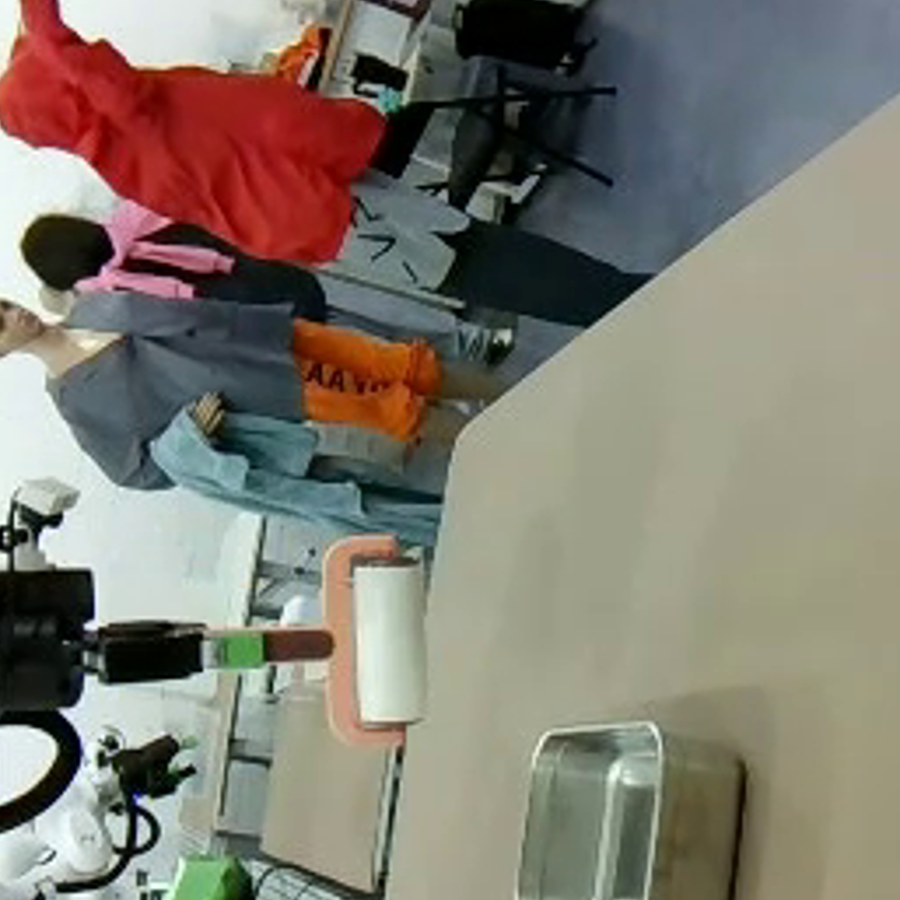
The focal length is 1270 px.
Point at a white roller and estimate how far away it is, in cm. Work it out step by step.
Pixel: (386, 586)
Opposite edges: (388, 562), (388, 723)
Span in the image = 723 - 562 = 161 px
True span ≈ 10.2 cm
Depth = focal length * true span / span in the image = 1270 * 10.2 / 161 = 80.5 cm
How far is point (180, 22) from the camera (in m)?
4.32
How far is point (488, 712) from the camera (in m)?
1.06
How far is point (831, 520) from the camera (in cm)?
64.5
